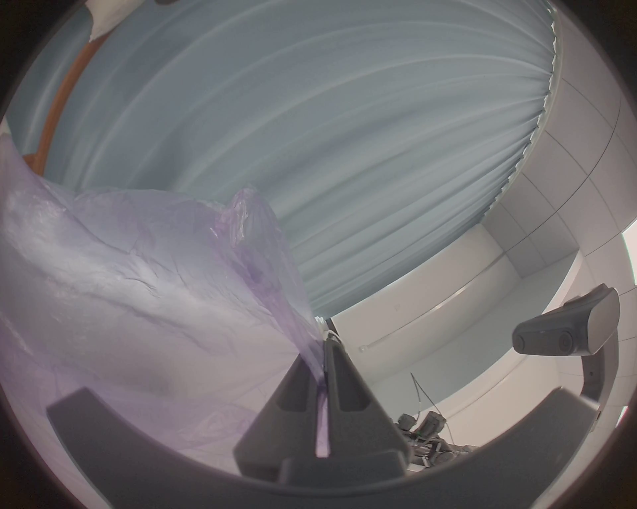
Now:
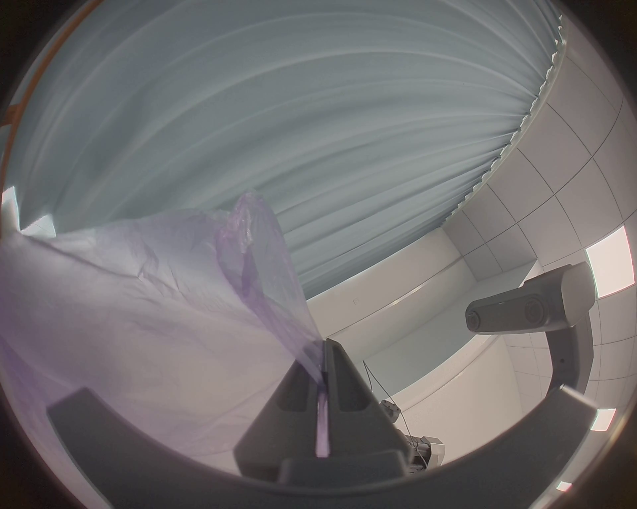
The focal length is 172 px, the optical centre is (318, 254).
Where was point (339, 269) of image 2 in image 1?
[379, 276]
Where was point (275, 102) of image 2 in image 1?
[310, 127]
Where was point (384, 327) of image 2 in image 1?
[427, 333]
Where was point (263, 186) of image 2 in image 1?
[305, 206]
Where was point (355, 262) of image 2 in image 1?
[395, 268]
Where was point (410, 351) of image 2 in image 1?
[455, 356]
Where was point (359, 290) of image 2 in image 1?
[400, 295]
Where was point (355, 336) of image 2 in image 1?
[397, 343]
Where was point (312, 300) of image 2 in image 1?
[353, 308]
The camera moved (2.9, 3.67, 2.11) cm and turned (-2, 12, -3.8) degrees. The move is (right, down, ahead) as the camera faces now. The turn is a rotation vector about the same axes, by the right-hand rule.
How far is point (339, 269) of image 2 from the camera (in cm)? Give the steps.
Same point in image 1: (379, 276)
Lens distortion: small
With the camera's turn undone = (379, 276) rotated by (2, -12, 3.8) degrees = (339, 272)
Disparity in y = 272 - 269 = 3 px, too small to triangulate
Depth ≈ 169.9 cm
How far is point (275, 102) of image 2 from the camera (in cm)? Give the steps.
Same point in image 1: (310, 127)
Lens distortion: too large to triangulate
Depth ≈ 31.8 cm
